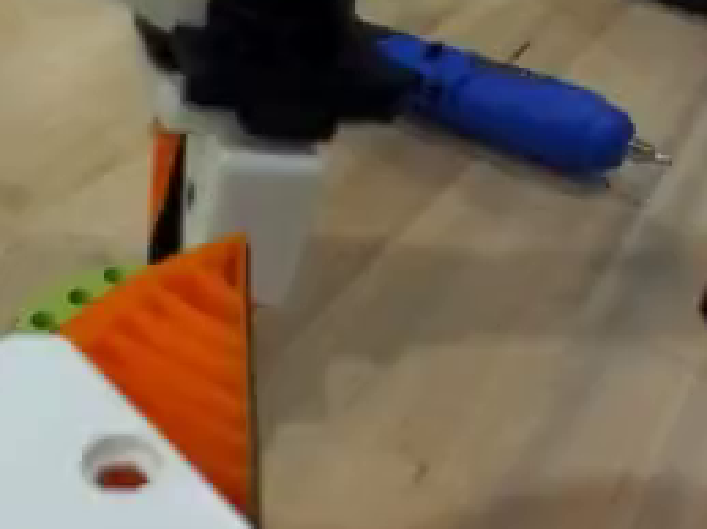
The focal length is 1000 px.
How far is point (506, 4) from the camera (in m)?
0.73
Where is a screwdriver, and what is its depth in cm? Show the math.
Pixel: (550, 124)
Endpoints: (505, 151), (531, 73)
Span in the image = sqrt((531 - 505)**2 + (151 - 73)**2) = 82 px
True span ~ 4.5 cm
Depth = focal length * true span / span in the image = 1000 * 4.5 / 82 = 54.9 cm
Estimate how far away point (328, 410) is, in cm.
38.8
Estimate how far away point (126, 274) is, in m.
0.44
